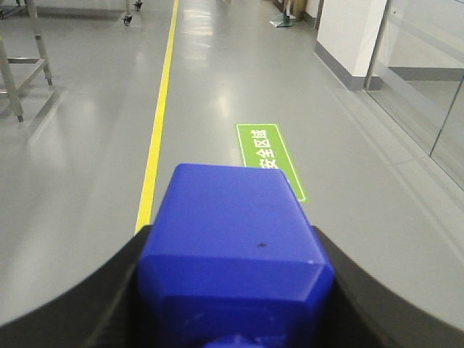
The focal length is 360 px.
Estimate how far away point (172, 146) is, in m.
2.019
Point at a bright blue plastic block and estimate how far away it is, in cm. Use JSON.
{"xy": [228, 218], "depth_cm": 10.6}
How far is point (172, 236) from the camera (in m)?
0.095
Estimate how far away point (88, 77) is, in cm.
274.8
